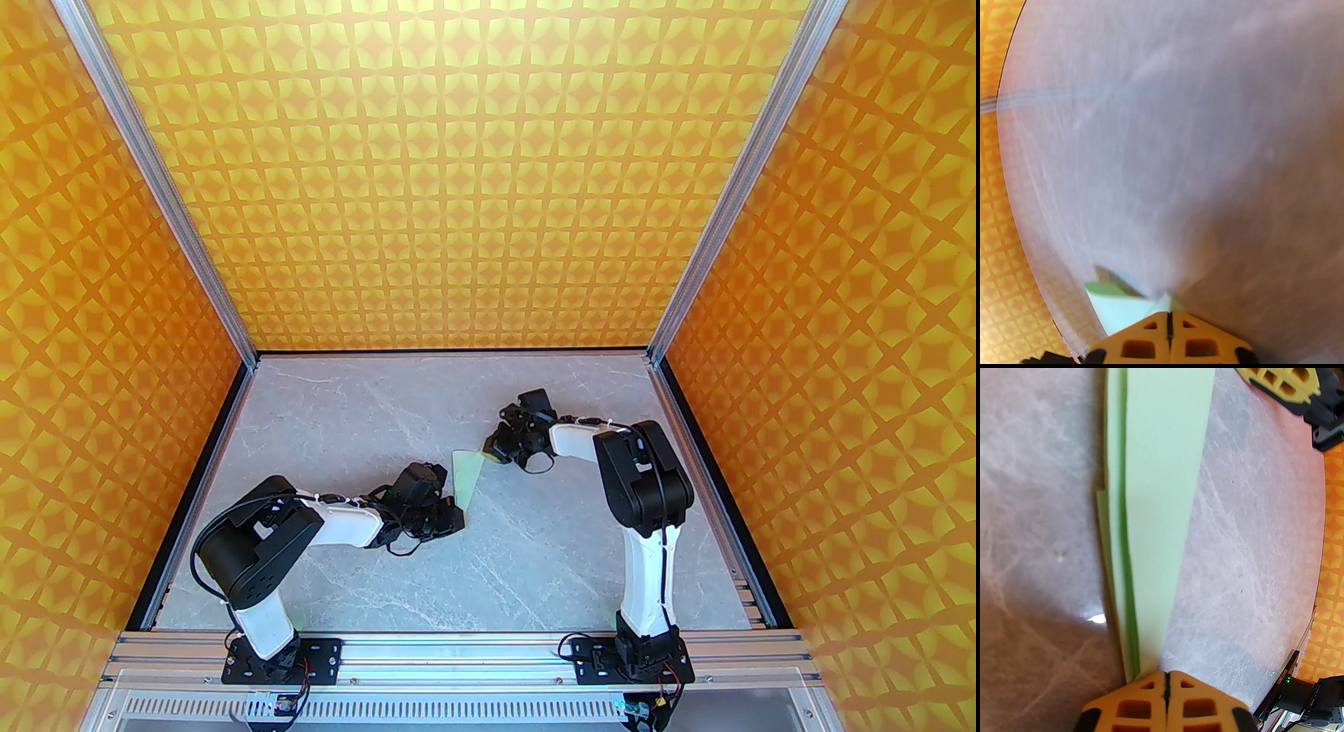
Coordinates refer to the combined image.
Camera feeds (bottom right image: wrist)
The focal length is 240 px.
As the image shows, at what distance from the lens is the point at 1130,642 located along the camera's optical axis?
0.075m

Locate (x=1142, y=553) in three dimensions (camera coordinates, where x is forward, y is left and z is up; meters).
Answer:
(0.072, 0.006, -0.001)

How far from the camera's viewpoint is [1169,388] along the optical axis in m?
0.070

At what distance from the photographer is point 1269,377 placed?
0.099 m

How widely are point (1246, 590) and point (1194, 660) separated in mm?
56

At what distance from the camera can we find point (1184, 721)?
0.180 ft

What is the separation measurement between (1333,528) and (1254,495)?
513 millimetres

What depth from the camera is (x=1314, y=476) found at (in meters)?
0.299

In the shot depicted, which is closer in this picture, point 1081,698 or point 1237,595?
point 1081,698

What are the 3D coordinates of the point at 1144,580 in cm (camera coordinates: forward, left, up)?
(7.4, 0.5, -1.0)

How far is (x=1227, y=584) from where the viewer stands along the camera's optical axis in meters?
0.119

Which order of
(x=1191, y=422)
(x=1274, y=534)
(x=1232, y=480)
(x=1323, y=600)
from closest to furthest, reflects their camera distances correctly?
(x=1191, y=422), (x=1232, y=480), (x=1274, y=534), (x=1323, y=600)

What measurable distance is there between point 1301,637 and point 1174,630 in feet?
1.499

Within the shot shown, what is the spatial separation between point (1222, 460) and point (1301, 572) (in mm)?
235

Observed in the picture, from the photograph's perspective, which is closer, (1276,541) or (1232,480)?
(1232,480)

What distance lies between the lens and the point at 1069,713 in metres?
0.061

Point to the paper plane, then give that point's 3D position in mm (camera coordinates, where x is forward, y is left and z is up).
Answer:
[1157, 510], at (74, 1, 12)

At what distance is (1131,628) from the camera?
0.242ft
